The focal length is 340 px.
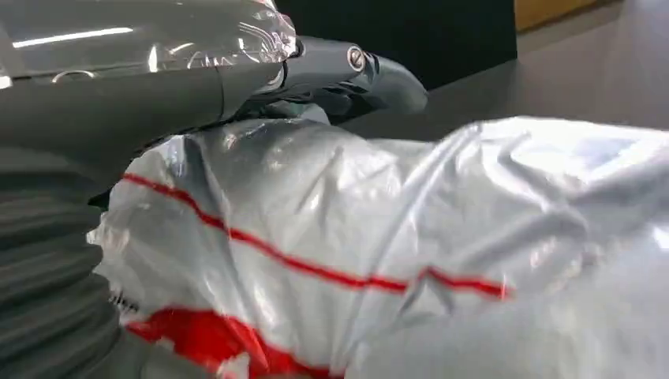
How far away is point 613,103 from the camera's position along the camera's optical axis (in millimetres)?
187

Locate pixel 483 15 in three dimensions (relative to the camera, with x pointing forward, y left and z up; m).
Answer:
(0.230, -0.098, 0.121)

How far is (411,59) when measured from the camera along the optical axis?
0.819 ft

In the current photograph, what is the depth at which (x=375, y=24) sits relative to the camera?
0.761ft

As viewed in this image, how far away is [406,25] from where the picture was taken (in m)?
0.233

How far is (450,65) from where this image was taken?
0.832 ft

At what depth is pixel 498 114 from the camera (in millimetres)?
222

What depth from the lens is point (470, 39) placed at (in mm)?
241

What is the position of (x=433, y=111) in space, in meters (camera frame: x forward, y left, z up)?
(0.253, -0.070, 0.060)

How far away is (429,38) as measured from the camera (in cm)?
23.9

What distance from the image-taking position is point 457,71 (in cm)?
25.7
